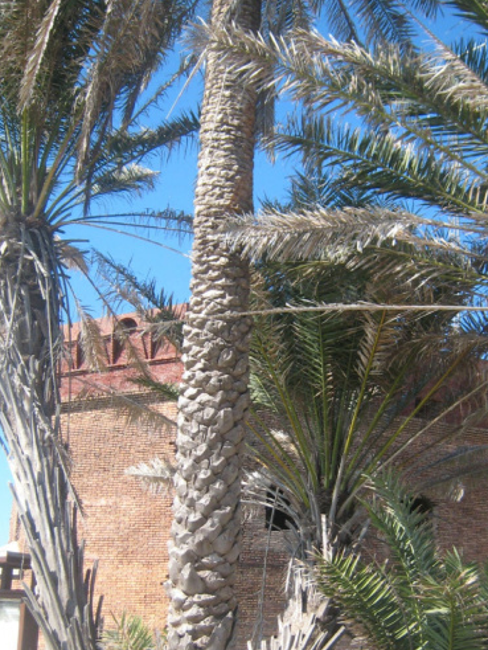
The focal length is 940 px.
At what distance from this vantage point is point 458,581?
5205mm

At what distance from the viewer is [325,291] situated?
24.6 ft

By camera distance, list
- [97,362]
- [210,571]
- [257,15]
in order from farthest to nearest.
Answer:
[97,362]
[257,15]
[210,571]

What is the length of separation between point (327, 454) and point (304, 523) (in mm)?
592

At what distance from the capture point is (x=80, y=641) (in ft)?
20.2

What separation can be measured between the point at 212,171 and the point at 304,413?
8.52 feet

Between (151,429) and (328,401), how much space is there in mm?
6683

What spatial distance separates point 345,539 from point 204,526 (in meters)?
2.46

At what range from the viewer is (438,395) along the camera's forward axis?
1131 cm

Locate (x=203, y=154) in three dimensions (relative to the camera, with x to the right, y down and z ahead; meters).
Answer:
(-0.27, -1.12, 6.35)

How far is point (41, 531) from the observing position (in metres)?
6.51

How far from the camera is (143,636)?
609 centimetres

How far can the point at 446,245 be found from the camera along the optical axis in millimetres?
5823

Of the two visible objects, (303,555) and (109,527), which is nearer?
(303,555)

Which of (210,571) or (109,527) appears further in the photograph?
(109,527)

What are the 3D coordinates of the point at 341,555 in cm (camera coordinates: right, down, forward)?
(73, 171, 687)

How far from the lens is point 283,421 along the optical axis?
805 cm

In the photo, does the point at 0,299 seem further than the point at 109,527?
No

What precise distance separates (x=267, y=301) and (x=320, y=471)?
148cm

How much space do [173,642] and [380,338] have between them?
2.93 m

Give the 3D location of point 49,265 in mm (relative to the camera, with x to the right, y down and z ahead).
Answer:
(-1485, -448, 7350)

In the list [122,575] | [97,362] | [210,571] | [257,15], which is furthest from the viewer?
[122,575]

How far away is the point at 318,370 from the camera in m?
7.60
